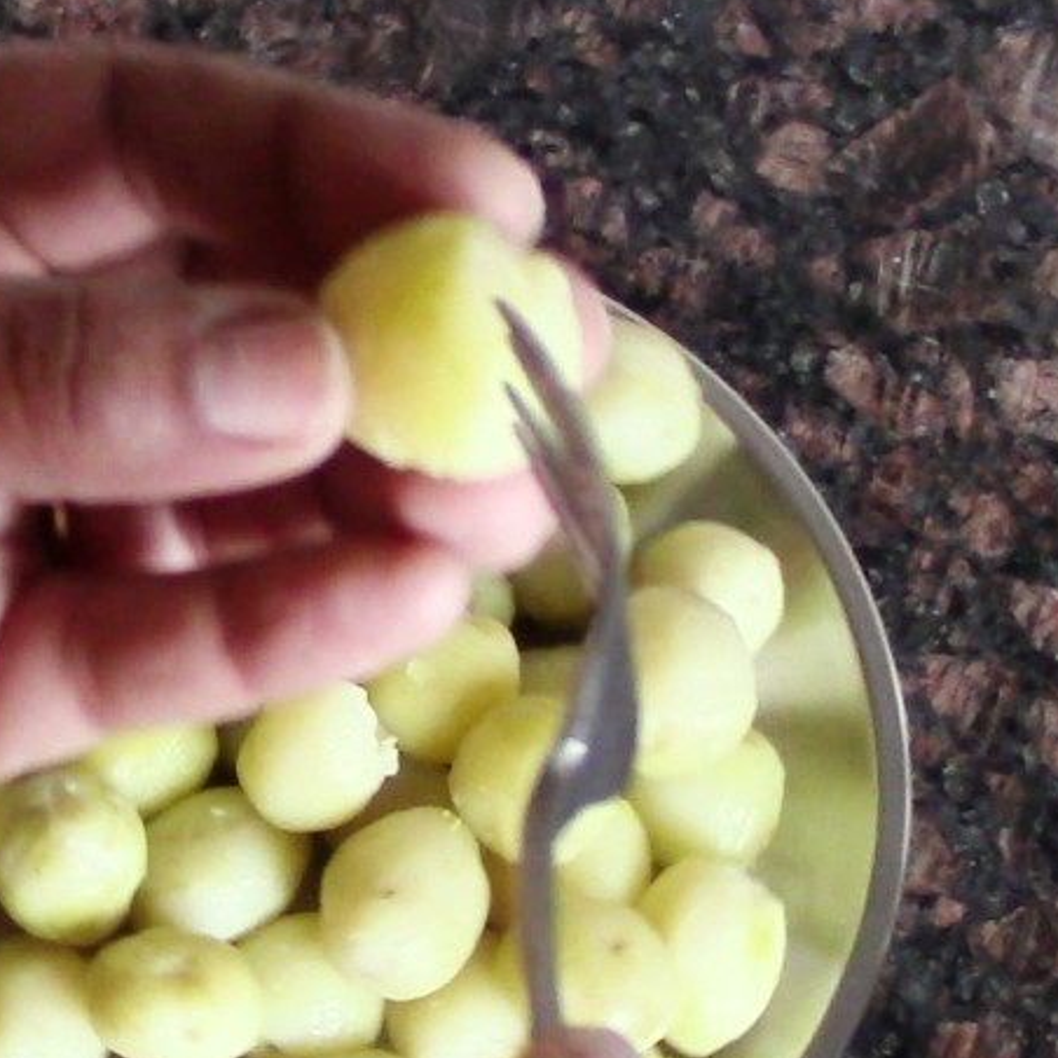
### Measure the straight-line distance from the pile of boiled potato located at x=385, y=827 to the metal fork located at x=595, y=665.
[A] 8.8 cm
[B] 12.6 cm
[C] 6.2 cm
[B]

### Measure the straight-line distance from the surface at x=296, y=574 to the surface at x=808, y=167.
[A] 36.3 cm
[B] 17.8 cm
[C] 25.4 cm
[B]

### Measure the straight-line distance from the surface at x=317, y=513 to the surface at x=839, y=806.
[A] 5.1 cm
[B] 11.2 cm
[B]

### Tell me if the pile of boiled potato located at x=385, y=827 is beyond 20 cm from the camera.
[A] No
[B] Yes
[B]

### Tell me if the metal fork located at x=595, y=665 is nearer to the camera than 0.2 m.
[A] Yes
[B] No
[B]

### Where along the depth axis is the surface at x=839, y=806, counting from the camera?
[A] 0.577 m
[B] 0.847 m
[A]

